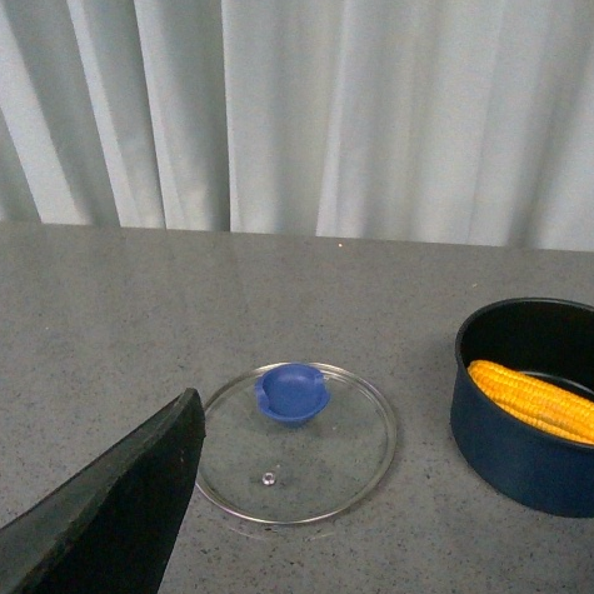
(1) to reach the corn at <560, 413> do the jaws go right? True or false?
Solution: True.
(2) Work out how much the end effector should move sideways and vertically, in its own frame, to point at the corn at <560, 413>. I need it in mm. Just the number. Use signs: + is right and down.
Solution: [144, 181]
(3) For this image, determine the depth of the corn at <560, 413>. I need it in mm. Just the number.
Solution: 364
